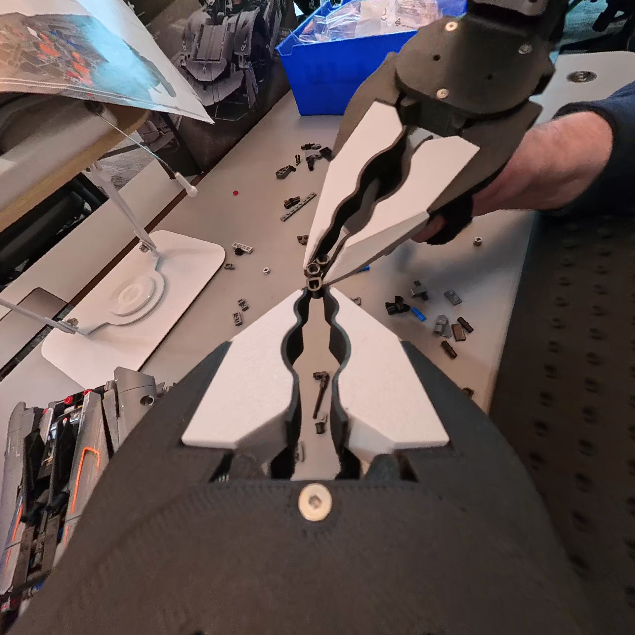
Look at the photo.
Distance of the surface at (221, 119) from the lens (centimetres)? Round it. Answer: 48 cm
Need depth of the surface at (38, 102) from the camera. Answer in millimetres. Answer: 187 mm
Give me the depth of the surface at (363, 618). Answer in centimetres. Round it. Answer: 4 cm
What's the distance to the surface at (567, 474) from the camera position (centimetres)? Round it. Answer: 16 cm
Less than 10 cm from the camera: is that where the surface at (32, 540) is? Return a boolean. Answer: false
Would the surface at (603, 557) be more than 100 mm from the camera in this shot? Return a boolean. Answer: true
